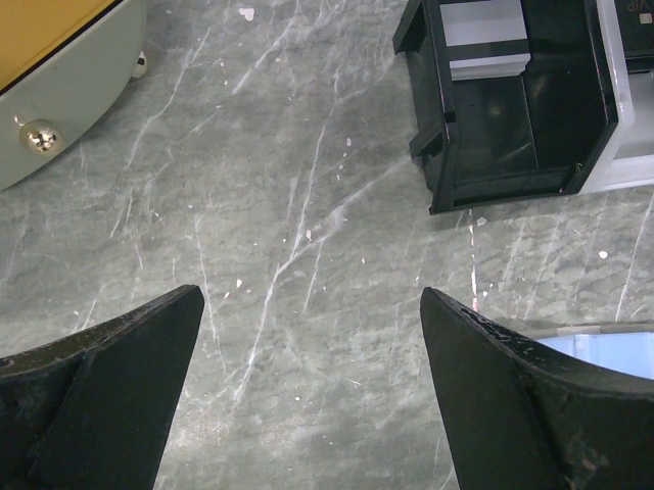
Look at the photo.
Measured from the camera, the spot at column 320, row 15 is 33 cm away.
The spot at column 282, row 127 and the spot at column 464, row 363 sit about 26 cm from each other.
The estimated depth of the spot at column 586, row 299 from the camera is 34 cm.
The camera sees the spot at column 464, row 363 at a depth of 11 cm.
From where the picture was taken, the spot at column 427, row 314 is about 15 cm away.
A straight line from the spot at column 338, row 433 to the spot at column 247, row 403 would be 8 cm long.
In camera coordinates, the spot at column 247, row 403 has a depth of 31 cm.
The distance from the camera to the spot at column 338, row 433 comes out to 32 cm.
